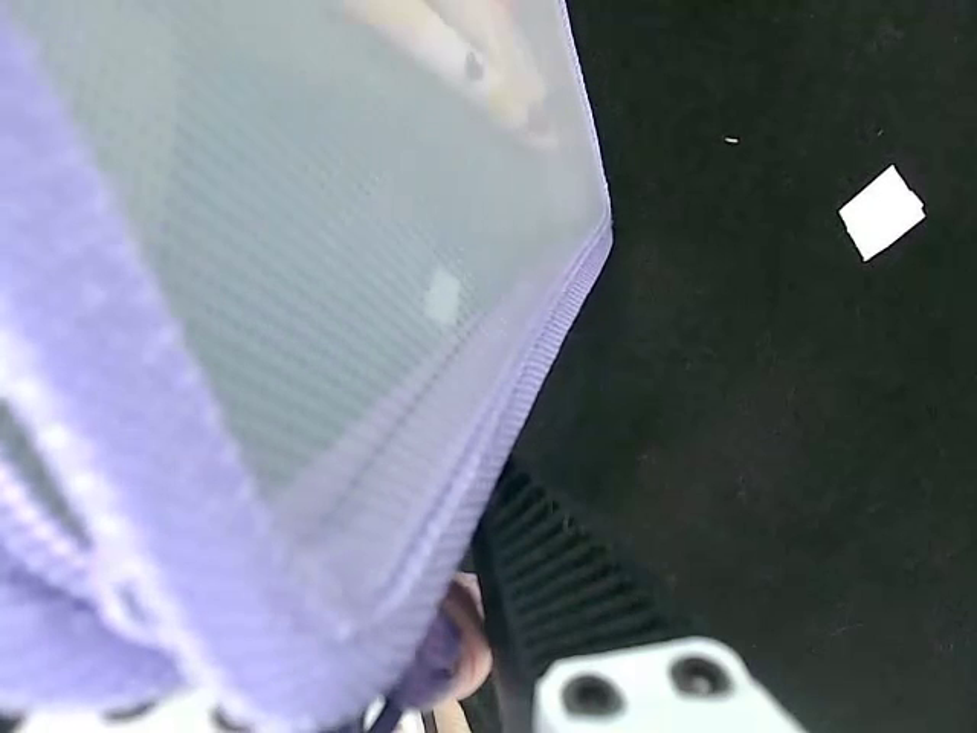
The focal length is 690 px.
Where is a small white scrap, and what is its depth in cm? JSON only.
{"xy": [883, 211], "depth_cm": 23.8}
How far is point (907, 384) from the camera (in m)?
0.254
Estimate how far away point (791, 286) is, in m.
0.245
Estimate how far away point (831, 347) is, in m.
0.251
